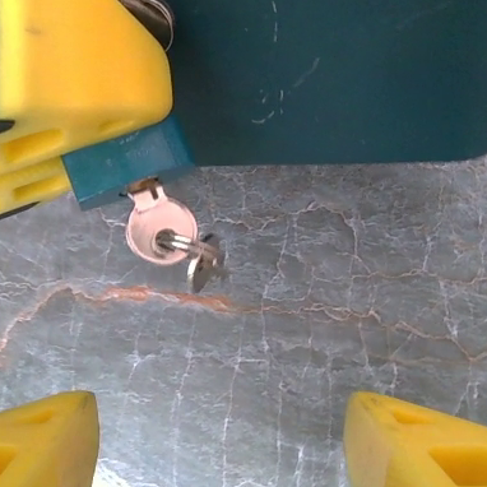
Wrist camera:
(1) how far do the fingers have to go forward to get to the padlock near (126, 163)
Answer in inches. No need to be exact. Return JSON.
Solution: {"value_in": 1}
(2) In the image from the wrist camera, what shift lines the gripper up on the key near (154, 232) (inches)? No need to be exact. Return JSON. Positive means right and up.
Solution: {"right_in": -1, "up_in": 1}
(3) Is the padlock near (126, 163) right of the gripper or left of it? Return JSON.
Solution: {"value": "left"}
